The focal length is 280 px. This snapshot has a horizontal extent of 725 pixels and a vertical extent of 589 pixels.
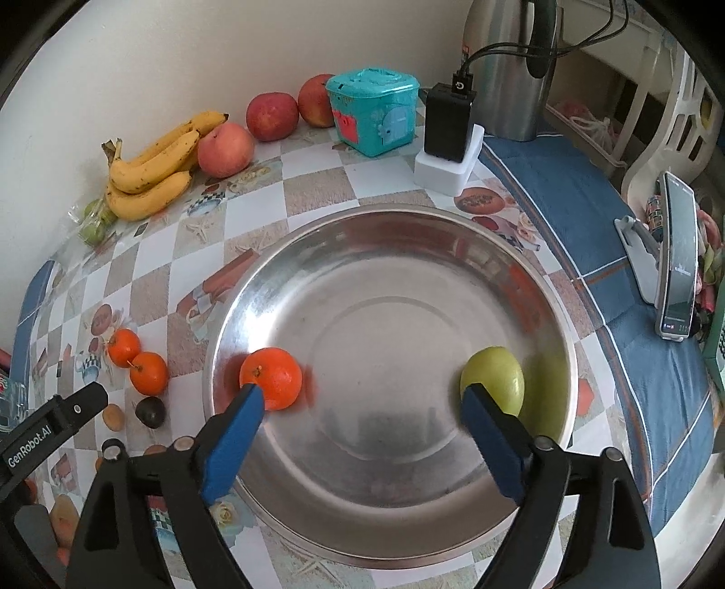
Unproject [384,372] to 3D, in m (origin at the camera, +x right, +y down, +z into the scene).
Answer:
(0.016, 0.040, 0.177)

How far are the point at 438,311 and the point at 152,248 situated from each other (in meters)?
0.312

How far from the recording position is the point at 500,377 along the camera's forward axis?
0.437ft

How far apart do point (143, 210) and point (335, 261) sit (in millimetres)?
294

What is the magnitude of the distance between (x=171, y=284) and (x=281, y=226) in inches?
4.89

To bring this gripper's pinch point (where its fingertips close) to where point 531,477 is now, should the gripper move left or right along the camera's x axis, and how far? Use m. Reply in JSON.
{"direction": "right", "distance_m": 0.047}

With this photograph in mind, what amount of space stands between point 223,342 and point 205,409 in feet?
0.151

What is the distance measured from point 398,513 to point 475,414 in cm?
9.4

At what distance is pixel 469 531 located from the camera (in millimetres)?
107

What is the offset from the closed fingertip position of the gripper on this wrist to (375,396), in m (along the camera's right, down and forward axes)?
(0.008, 0.018, 0.042)

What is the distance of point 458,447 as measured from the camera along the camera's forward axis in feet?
0.495

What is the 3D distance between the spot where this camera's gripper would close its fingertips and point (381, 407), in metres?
0.047

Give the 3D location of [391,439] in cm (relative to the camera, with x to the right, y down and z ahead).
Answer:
(1.9, 7.9, 15.9)

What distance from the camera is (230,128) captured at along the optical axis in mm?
246

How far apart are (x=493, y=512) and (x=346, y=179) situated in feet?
0.977

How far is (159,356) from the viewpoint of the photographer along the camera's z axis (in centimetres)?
18.3

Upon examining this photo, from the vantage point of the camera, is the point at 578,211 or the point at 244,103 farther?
the point at 244,103

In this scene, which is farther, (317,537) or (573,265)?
(573,265)

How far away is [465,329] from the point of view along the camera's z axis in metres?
0.183

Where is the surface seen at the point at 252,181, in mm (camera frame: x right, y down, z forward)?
(-123, -147, 273)

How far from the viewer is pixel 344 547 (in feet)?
0.358

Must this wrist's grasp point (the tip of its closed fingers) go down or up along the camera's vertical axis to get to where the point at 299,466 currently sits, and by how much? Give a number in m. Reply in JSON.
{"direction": "down", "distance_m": 0.063}

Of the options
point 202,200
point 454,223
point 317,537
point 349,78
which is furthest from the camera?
point 202,200

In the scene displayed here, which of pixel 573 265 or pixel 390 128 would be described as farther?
pixel 390 128

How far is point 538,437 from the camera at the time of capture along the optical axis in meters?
0.068

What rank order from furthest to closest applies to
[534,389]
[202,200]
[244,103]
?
[244,103] > [202,200] > [534,389]

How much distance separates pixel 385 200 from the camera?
0.239 metres
